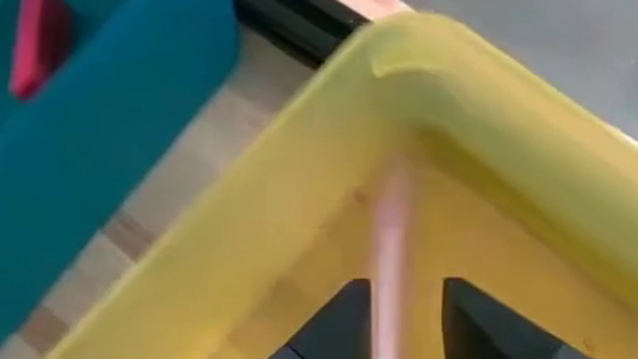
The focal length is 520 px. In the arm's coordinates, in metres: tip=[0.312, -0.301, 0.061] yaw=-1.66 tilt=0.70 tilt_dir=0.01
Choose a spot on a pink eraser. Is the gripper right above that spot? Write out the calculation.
Pink eraser: pixel (41, 31)
Spot straight below the gripper: (410, 335)
Offset right in the image ≈ -0.134 m
Offset up in the image ≈ 0.106 m
Image right, in the arm's axes = (cos(yaw), sin(yaw)) = (cos(-1.66), sin(-1.66)) = (-0.089, -0.996)
Image up, in the arm's axes = (-sin(yaw), cos(yaw)) = (0.996, -0.089)
Move = offset right × image right + offset up × image up = -0.134 × (-0.089, -0.996) + 0.106 × (0.996, -0.089) = (0.118, 0.124) m
Goal = tip + move = (0.312, -0.301) + (0.118, 0.124) = (0.430, -0.177) m
Distance to move = √(0.118² + 0.124²) = 0.171 m
Lined up (within 0.02 m)? 0.171 ≥ 0.02, so no
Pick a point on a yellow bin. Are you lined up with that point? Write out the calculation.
Yellow bin: pixel (595, 195)
Spot straight below the gripper: (410, 335)
Offset right in the image ≈ 0.049 m
Offset up in the image ≈ 0.032 m
Image right, in the arm's axes = (cos(yaw), sin(yaw)) = (cos(-1.66), sin(-1.66)) = (-0.089, -0.996)
Image up, in the arm's axes = (-sin(yaw), cos(yaw)) = (0.996, -0.089)
Move = offset right × image right + offset up × image up = 0.049 × (-0.089, -0.996) + 0.032 × (0.996, -0.089) = (0.028, -0.052) m
Goal = tip + move = (0.312, -0.301) + (0.028, -0.052) = (0.340, -0.353) m
Distance to move = √(0.028² + (-0.052)²) = 0.059 m
Lined up (within 0.02 m)? 0.059 ≥ 0.02, so no
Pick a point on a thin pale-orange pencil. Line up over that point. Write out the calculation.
Thin pale-orange pencil: pixel (390, 290)
Spot straight below the gripper: (410, 335)
Offset right in the image ≈ -0.006 m
Offset up in the image ≈ 0.014 m
Image right, in the arm's axes = (cos(yaw), sin(yaw)) = (cos(-1.66), sin(-1.66)) = (-0.089, -0.996)
Image up, in the arm's axes = (-sin(yaw), cos(yaw)) = (0.996, -0.089)
Move = offset right × image right + offset up × image up = -0.006 × (-0.089, -0.996) + 0.014 × (0.996, -0.089) = (0.014, 0.005) m
Goal = tip + move = (0.312, -0.301) + (0.014, 0.005) = (0.326, -0.296) m
Distance to move = √(0.014² + 0.005²) = 0.015 m
Lined up to begin with (within 0.02 m)? 0.015 < 0.02, so yes
